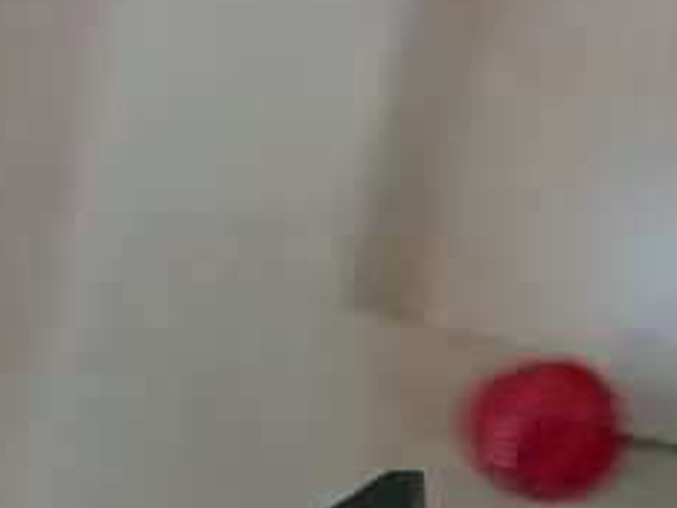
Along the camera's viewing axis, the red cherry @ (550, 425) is 5.2 inches out.
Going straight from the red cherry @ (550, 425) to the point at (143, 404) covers 2.5 inches.
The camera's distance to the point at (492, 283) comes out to 5.9 inches.
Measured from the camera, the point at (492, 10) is 6.0 inches away.
